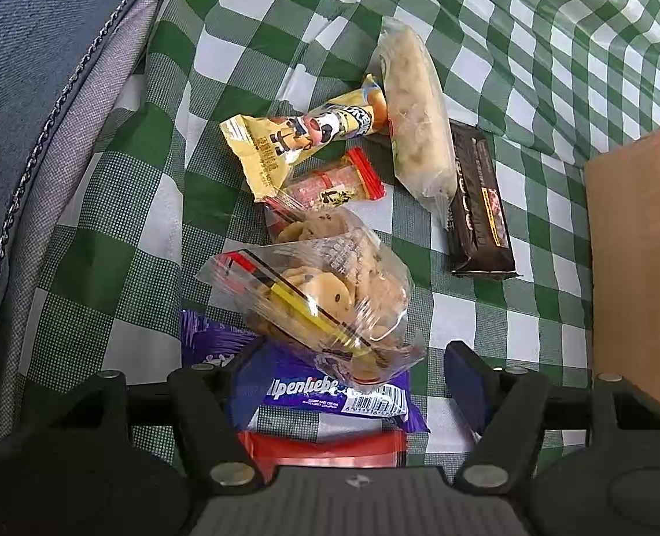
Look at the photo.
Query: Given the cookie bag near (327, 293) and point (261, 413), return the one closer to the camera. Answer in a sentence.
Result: Looking at the cookie bag near (327, 293) and point (261, 413), what sits nearer the lens is the cookie bag near (327, 293).
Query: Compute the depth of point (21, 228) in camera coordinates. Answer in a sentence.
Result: The picture puts point (21, 228) at a depth of 0.131 meters.
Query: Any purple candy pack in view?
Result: yes
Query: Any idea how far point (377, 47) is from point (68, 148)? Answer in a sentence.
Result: The 3D distance between point (377, 47) and point (68, 148) comes to 0.207 meters.
